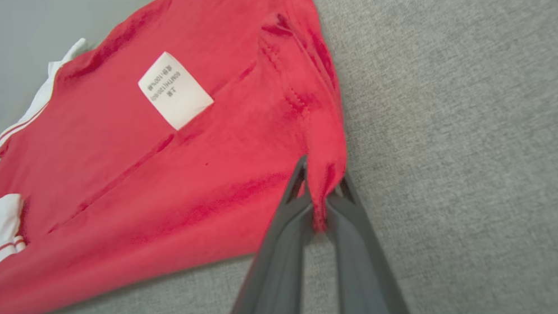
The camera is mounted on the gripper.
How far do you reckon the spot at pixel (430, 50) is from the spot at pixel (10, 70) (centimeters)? 113.8
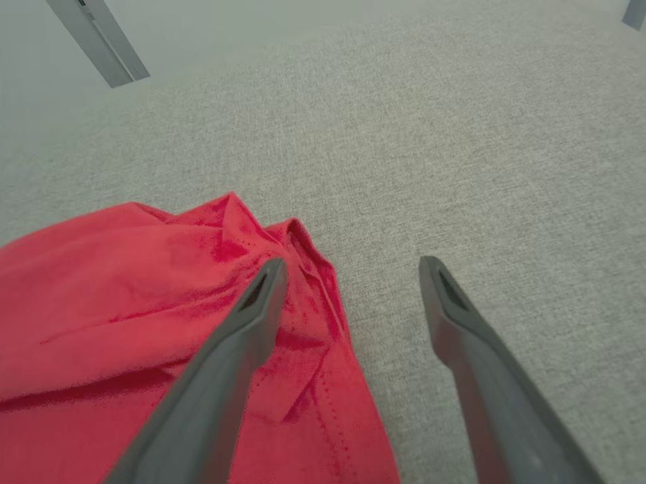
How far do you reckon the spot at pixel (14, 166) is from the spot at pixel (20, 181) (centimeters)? 3.0
